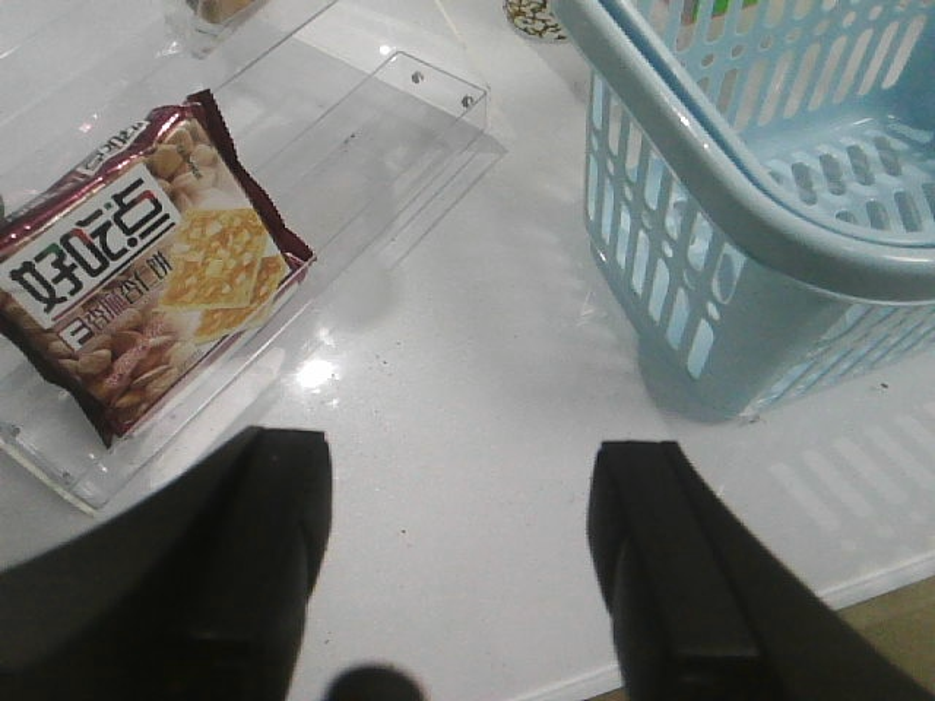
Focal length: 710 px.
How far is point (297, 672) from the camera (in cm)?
32.8
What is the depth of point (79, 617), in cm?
6.7
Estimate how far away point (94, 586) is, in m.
0.072
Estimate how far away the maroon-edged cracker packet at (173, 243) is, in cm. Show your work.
True span ~ 13.9 cm
Opposite edges: (26, 355), (256, 182)
Apparent span = sqrt((256 - 26)**2 + (355 - 182)**2) = 288 px
Depth = focal length * true span / apparent span = 710 * 13.9 / 288 = 34.3 cm
